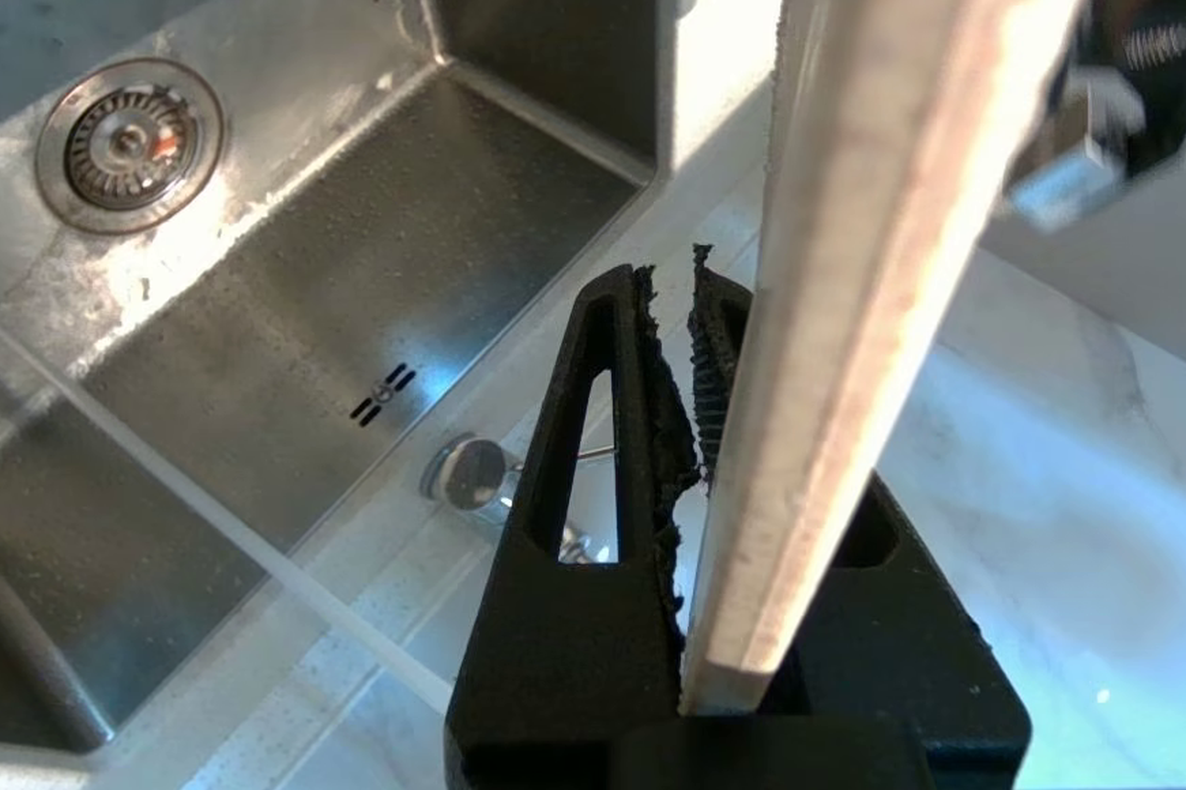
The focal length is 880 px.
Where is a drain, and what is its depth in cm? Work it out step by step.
Position in the image: (131, 139)
Edge pixels: (49, 206), (207, 87)
Span in the image = sqrt((207 - 49)^2 + (206 - 87)^2) = 198 px
True span ≈ 11.5 cm
Distance from the camera = focal length * true span / span in the image = 880 * 11.5 / 198 = 51.1 cm
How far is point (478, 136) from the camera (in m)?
0.67
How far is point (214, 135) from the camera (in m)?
0.57
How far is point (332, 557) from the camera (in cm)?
53.8
